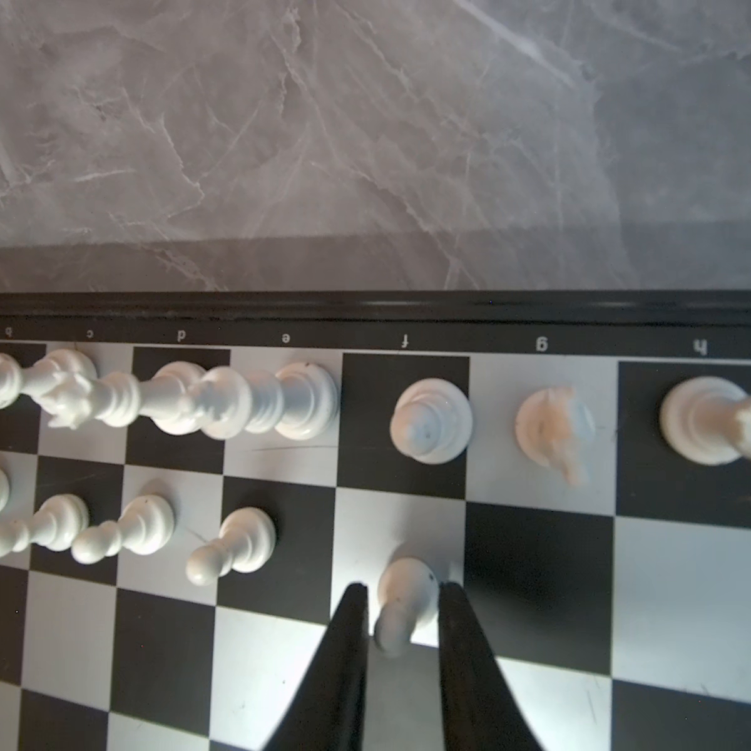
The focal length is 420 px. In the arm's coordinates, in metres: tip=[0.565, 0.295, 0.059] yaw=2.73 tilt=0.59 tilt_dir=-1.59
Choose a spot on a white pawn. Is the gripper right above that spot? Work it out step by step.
White pawn: pixel (407, 582)
Going straight down, the gripper lands at: (397, 603)
Error right in the picture ≈ 0.000 m
Error up in the picture ≈ 0.000 m
Picture right, in the arm's axes = (cos(yaw), sin(yaw)) = (cos(2.73), sin(2.73)) = (-0.916, 0.400)
Picture up, in the arm's axes = (-sin(yaw), cos(yaw)) = (-0.400, -0.916)
Move = error right × picture right + error up × picture up = 0.000 × (-0.916, 0.400) + 0.000 × (-0.400, -0.916) = (0.000, 0.000) m
Target = tip + move = (0.565, 0.295) + (0.000, 0.000) = (0.565, 0.295) m
Length of the move = √(0.000² + 0.000²) = 0.000 m
Lined up (within 0.02 m)? 0.000 < 0.02, so yes
